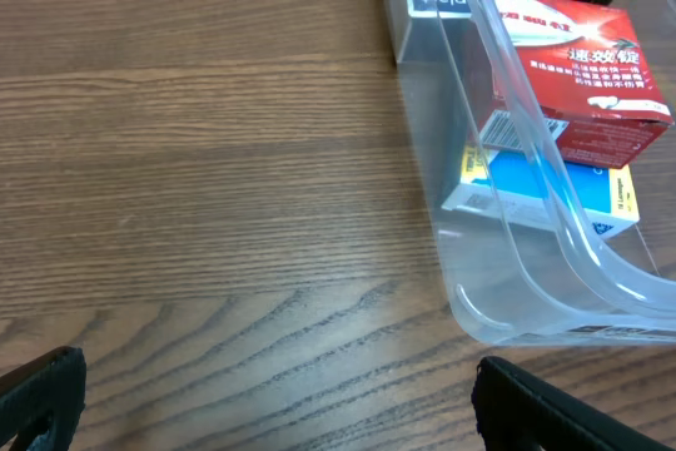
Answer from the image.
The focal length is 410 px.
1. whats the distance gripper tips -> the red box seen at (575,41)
Around 20.7 cm, I'd say.
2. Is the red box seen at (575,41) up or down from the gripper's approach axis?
Move up.
